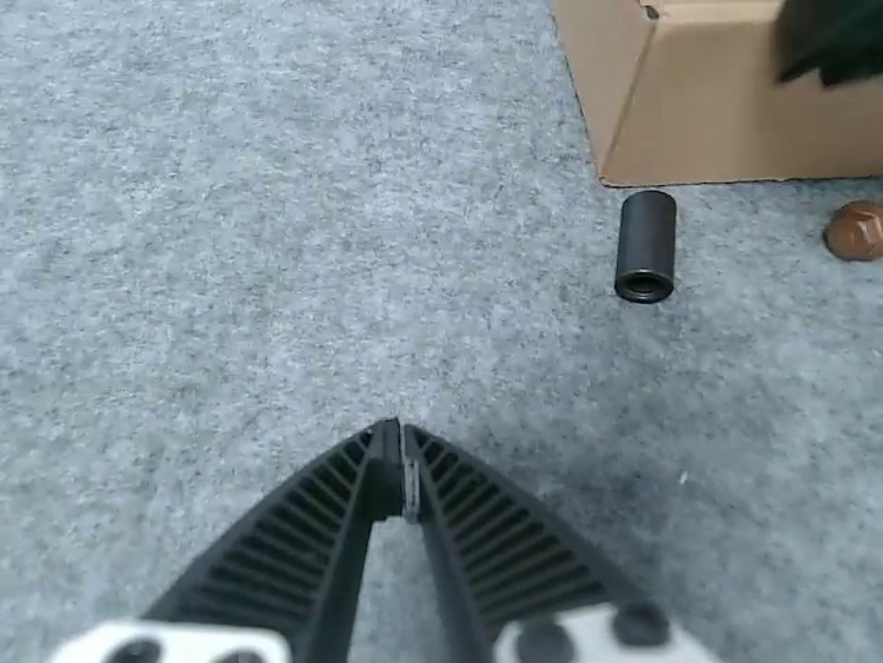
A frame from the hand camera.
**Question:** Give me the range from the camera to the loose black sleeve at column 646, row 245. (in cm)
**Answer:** 20.0 cm or so.

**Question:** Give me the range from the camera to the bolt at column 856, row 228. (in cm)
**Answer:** 20.6 cm or so.

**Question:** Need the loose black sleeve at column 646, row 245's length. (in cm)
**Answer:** That's around 3.8 cm.

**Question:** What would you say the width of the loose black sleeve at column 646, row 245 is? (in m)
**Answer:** Probably around 0.018 m.

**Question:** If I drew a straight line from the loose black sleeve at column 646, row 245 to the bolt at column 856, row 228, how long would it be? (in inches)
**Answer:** About 2.8 in apart.

